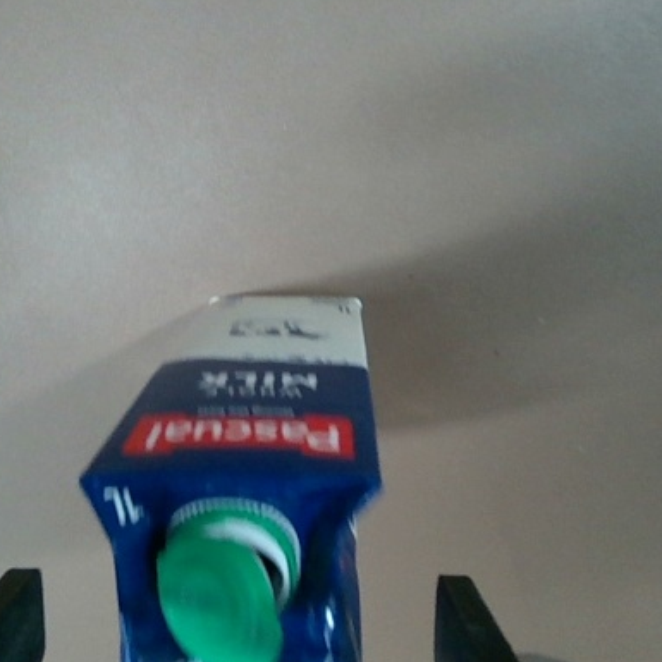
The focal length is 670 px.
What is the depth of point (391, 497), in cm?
35.6
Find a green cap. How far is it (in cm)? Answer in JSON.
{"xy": [220, 597], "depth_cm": 13.8}
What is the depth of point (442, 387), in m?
0.336
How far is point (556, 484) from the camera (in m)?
0.348
